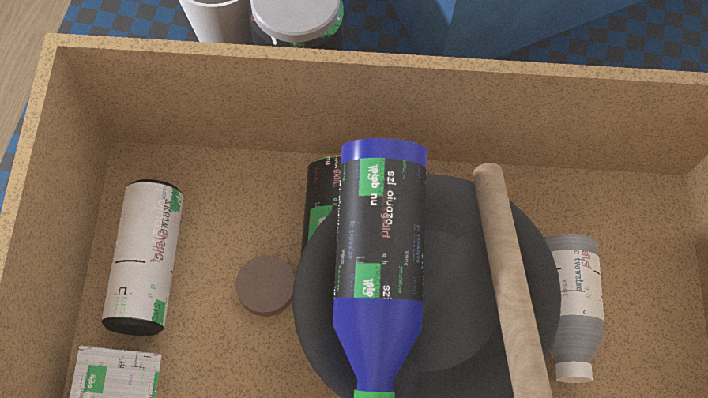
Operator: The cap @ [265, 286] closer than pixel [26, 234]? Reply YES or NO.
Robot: NO
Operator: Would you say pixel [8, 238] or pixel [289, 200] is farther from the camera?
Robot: Pixel [289, 200]
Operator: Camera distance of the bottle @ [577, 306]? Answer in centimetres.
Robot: 64.8 centimeters
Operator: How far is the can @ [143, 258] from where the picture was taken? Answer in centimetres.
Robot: 65.7 centimeters
